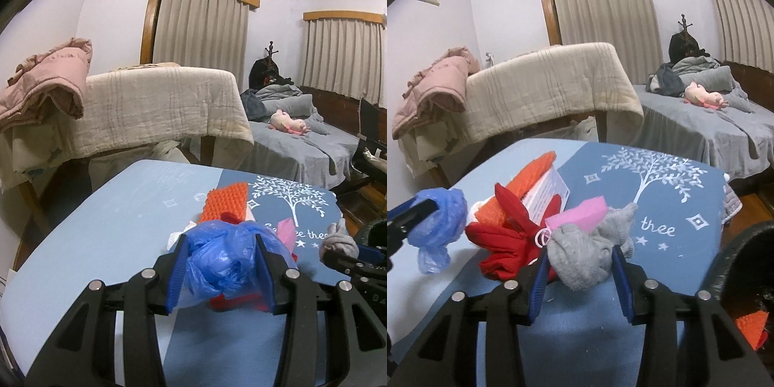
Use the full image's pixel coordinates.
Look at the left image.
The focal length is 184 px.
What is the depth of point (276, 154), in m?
0.929
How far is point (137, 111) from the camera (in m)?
0.515
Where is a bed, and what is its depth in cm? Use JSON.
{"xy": [303, 143], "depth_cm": 100.7}
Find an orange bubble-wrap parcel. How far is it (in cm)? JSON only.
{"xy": [226, 202], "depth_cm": 26.0}
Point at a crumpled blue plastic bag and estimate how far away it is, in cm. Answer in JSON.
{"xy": [219, 259], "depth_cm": 10.9}
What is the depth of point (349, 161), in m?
1.152
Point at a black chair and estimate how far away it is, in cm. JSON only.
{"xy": [369, 119], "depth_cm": 102.3}
